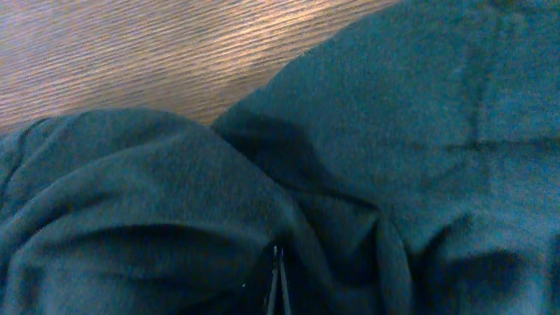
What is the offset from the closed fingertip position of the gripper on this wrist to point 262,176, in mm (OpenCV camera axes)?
(-5, -27, 10)

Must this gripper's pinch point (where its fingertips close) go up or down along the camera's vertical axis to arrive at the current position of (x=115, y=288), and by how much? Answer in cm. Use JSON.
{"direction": "down", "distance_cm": 1.8}

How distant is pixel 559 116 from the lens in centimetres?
8.7

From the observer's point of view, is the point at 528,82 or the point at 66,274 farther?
the point at 66,274

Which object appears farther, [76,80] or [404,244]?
[76,80]

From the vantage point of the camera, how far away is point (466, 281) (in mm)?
93

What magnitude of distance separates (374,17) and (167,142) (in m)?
0.09

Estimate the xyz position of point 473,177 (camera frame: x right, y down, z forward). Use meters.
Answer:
(0.064, 0.007, 0.092)

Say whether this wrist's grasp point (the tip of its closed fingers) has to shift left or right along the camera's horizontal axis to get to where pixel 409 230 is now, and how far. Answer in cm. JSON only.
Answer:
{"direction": "right", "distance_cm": 4.4}

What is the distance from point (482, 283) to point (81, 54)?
0.18m

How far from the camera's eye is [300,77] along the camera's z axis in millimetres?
102

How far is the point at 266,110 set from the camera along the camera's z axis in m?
0.10

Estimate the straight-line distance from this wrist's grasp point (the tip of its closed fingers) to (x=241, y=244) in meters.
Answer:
0.02

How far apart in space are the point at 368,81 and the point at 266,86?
0.04 m

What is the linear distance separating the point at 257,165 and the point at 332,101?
3.6 centimetres

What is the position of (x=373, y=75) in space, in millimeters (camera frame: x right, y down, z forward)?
(33, -28, 97)

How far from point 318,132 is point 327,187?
0.02 meters

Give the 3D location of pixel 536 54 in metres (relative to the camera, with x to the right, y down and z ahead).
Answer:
(0.081, -0.032, 0.088)

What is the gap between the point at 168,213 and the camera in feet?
0.35

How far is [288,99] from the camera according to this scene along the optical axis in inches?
4.03

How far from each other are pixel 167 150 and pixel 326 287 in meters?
0.08

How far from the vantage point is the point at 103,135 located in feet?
0.40

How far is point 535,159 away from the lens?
8.8 centimetres

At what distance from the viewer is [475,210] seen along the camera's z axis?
0.296 ft

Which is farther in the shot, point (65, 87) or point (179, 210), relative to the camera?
point (65, 87)
